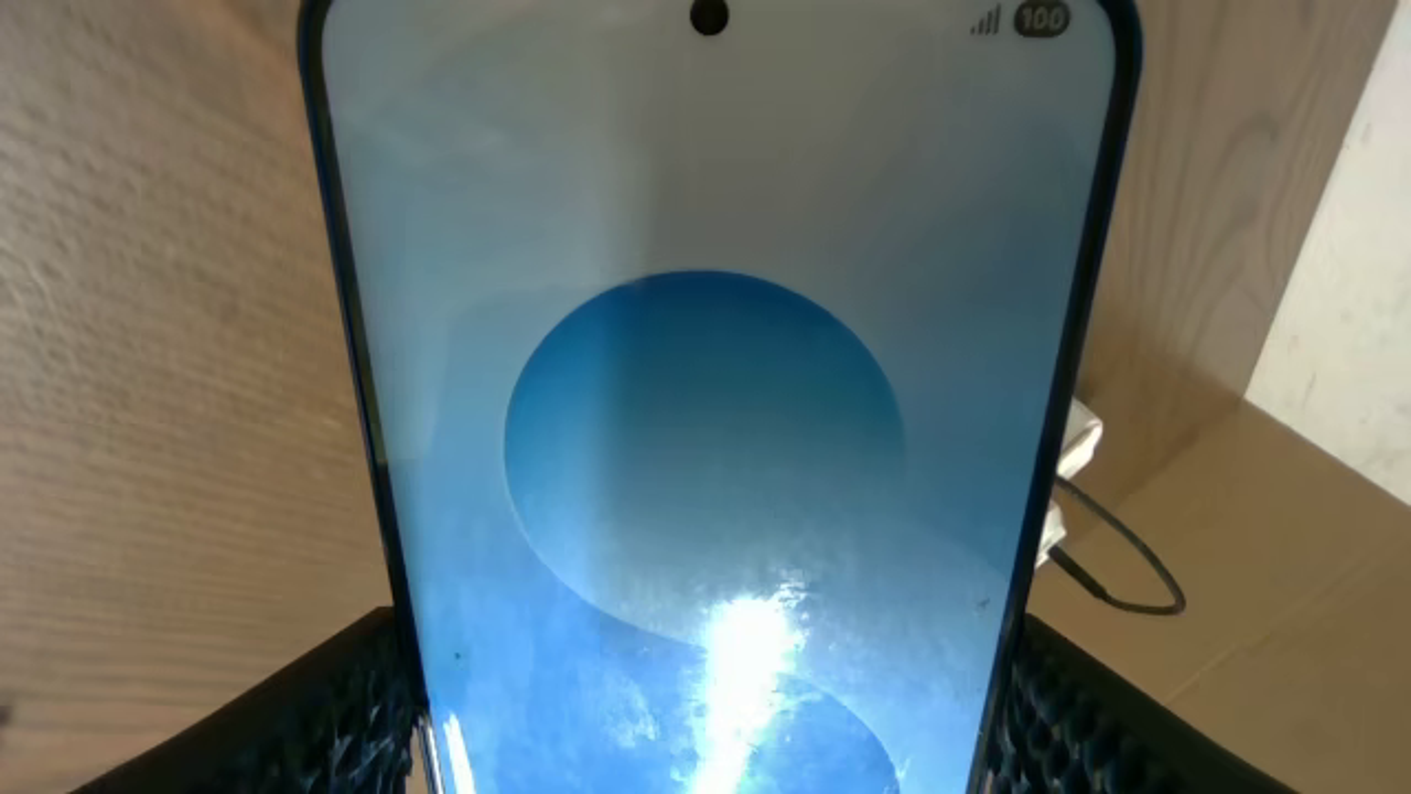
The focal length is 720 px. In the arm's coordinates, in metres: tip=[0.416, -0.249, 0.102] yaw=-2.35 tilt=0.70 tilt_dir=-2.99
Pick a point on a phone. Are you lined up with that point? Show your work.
Phone: pixel (717, 219)
Spot straight below the gripper: (703, 651)
Gap right in the picture ≈ 0.014 m
Gap up in the picture ≈ 0.052 m
Picture right, in the arm's axes = (cos(yaw), sin(yaw)) = (cos(-2.35), sin(-2.35)) = (-0.703, -0.711)
Picture up, in the arm's axes = (-sin(yaw), cos(yaw)) = (0.711, -0.703)
Move = gap right × picture right + gap up × picture up = 0.014 × (-0.703, -0.711) + 0.052 × (0.711, -0.703) = (0.027, -0.047) m
New position = tip + move = (0.416, -0.249) + (0.027, -0.047) = (0.443, -0.296) m
Distance to move = √(0.027² + (-0.047)²) = 0.054 m
Lined up (within 0.02 m)? 0.054 ≥ 0.02, so no
